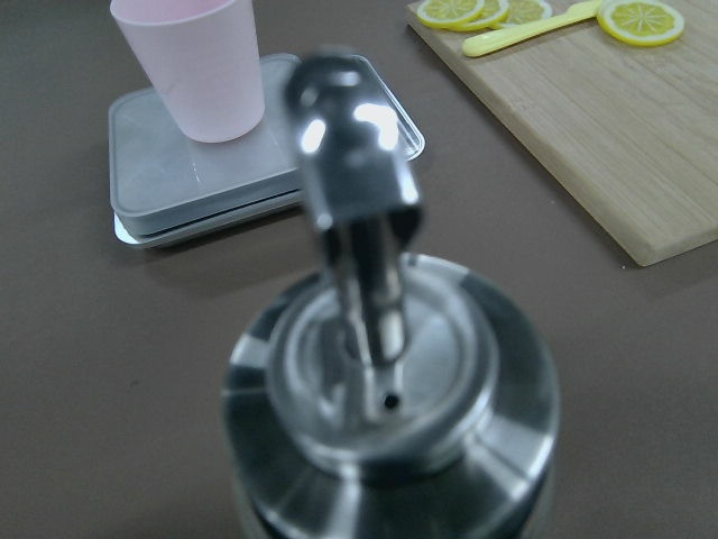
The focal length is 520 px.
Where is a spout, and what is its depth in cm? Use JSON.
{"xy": [362, 199], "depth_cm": 7.6}
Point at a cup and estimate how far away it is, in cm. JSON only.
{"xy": [195, 51], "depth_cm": 27.3}
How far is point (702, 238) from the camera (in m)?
0.28
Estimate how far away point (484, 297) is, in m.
0.13
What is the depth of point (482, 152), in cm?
35.8
